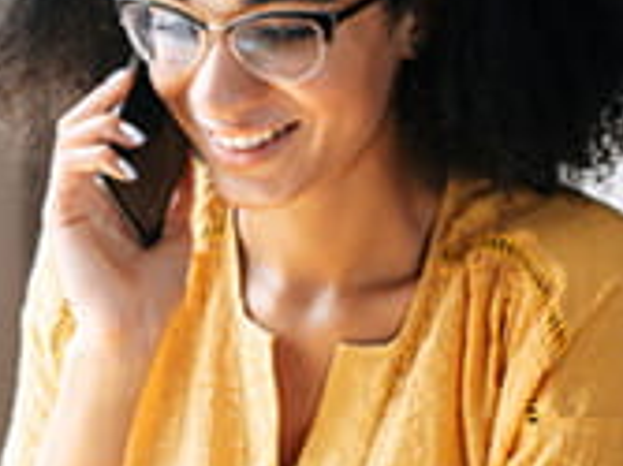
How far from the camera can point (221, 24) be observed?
1291 mm

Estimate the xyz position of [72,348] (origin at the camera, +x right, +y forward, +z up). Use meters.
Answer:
(-0.13, 1.41, -0.06)

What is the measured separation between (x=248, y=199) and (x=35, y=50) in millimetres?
211

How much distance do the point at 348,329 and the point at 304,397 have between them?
4 cm

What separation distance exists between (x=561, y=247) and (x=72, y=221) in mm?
263

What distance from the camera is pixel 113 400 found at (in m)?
1.39

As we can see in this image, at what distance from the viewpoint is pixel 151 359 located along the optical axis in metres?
1.41

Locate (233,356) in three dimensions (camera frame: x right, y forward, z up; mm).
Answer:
(-43, 1439, -68)

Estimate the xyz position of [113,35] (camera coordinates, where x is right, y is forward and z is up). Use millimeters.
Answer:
(-112, 1478, 112)

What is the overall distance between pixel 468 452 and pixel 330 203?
0.16 m

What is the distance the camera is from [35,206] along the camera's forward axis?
301cm

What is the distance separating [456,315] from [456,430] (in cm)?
6

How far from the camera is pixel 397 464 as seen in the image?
4.52 ft

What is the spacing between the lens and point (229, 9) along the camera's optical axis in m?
1.29

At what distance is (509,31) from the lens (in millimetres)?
1348

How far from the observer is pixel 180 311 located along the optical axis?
147cm

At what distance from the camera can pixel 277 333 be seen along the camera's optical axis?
1449 millimetres

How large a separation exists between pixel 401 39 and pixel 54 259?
234 mm
